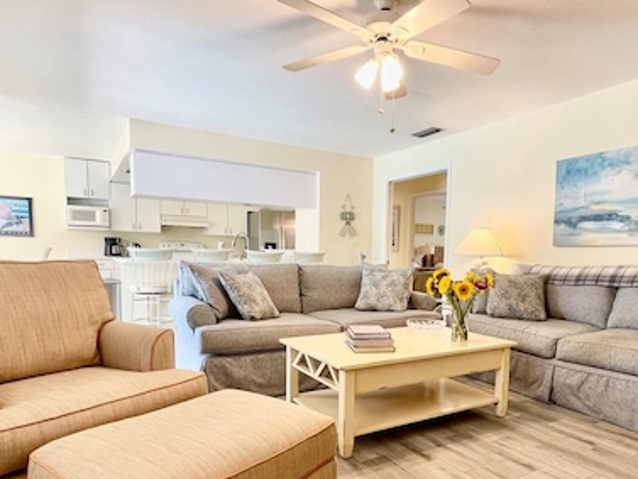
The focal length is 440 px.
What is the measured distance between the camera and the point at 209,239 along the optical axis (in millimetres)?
7368

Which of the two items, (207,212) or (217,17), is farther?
(207,212)

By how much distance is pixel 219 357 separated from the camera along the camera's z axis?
2766 mm

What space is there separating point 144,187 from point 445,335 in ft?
12.6

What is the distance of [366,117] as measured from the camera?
14.8ft

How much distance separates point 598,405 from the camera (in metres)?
2.35

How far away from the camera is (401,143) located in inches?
215

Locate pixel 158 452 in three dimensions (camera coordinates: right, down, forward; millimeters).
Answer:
(-410, 557, 1102)

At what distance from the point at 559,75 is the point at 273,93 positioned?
7.48ft

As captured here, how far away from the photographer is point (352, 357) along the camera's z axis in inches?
80.0

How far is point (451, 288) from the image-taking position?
2403mm

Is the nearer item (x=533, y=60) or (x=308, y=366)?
(x=308, y=366)

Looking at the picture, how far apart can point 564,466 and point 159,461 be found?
178 centimetres

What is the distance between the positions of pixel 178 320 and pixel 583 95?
3.69 m

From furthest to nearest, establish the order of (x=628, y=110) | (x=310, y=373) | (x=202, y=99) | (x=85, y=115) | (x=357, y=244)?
(x=357, y=244) → (x=85, y=115) → (x=202, y=99) → (x=628, y=110) → (x=310, y=373)

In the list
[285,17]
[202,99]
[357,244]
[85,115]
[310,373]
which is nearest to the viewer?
[310,373]

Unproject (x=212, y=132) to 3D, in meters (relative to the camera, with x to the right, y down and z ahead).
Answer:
(-1.17, -1.16, 5.32)

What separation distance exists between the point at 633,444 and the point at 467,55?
226 cm

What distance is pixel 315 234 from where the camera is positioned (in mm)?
5996

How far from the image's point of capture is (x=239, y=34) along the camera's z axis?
298 centimetres

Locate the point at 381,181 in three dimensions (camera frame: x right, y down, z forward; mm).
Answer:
(912, -755, 6185)

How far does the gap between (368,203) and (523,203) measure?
2.54 m

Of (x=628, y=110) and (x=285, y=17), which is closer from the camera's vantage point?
(x=285, y=17)
